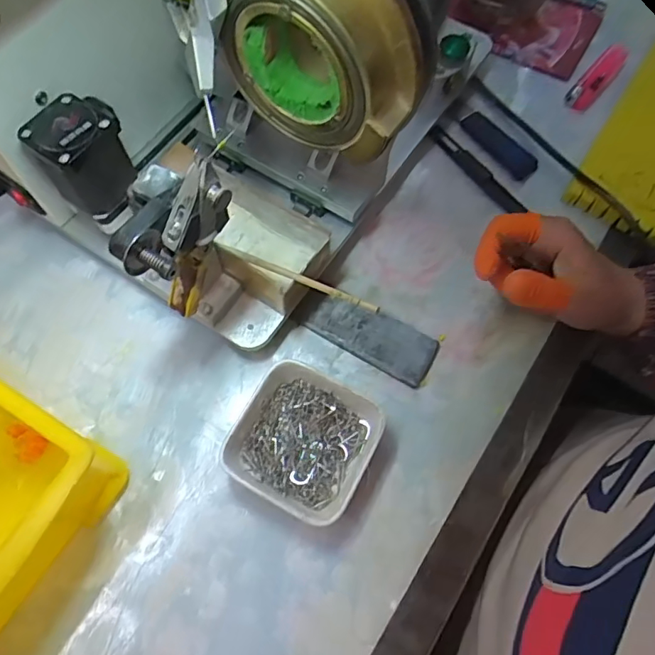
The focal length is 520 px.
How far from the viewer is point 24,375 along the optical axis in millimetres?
358

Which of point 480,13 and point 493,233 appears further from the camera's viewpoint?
point 480,13

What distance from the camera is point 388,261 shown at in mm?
389

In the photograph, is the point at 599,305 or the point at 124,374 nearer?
the point at 599,305

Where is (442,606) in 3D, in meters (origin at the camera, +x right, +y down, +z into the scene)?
(0.067, 0.161, 0.303)

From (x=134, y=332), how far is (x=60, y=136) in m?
0.131

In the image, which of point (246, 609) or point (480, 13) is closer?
point (246, 609)

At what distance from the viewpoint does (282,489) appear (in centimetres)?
31.6

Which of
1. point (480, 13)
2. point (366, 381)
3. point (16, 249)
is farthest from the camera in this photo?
point (480, 13)

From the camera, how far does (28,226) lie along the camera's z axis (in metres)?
0.394

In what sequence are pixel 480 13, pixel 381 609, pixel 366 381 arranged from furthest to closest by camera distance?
pixel 480 13
pixel 366 381
pixel 381 609

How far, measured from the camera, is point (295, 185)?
1.224 ft

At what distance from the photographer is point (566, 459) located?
0.352 m

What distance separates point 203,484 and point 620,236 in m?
0.354

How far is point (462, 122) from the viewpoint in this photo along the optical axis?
43.2 cm

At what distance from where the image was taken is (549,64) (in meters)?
0.457

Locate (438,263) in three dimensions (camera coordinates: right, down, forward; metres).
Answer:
(0.082, -0.047, 0.385)

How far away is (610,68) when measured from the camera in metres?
0.446

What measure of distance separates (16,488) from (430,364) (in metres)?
0.264

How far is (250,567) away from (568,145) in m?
0.397

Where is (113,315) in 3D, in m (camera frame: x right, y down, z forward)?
(-0.151, -0.008, 0.369)

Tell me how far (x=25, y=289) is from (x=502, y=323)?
0.340 meters

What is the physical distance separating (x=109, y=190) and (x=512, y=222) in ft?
0.846
